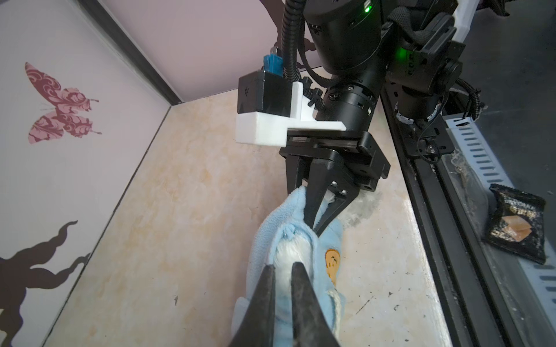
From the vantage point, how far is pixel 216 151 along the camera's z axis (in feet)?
1.736

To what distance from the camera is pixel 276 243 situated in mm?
134

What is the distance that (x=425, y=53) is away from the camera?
191 mm

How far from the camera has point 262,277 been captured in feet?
0.267

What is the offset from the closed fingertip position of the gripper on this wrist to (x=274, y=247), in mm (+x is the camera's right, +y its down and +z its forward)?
(-4, 1, 37)

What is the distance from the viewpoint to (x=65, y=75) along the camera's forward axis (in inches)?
20.38

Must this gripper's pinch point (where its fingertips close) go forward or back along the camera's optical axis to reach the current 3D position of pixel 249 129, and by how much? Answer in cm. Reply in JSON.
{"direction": "forward", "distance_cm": 3.6}

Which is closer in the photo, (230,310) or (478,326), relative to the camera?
(478,326)

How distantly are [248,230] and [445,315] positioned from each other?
30.4cm

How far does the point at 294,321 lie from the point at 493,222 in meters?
0.326

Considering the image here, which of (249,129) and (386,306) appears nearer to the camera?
(249,129)

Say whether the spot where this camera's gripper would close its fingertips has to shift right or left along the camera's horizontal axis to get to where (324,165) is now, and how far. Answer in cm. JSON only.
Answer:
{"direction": "right", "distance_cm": 3.8}

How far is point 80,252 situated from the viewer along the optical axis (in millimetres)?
488

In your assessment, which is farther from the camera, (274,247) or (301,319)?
(274,247)

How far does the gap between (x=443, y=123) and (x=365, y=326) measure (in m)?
0.344

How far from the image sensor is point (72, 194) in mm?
496

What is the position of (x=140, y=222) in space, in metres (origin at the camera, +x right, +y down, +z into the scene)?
(-0.349, 0.133, 0.482)

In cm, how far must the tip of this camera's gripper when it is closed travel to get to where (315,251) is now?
5.1

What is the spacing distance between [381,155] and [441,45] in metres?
0.128

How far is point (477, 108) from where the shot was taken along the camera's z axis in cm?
35.1

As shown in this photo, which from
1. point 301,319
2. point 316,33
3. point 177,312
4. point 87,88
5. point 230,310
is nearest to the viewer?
point 301,319

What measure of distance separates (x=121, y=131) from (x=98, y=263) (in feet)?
1.201

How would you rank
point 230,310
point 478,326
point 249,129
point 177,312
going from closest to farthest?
point 249,129 < point 478,326 < point 230,310 < point 177,312

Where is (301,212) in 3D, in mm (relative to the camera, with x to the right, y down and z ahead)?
(18, 40, 175)

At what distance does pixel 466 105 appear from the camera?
1.199 ft

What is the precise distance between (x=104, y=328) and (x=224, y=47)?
2.354 feet

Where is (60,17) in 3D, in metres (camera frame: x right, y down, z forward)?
(-0.594, -0.369, 0.521)
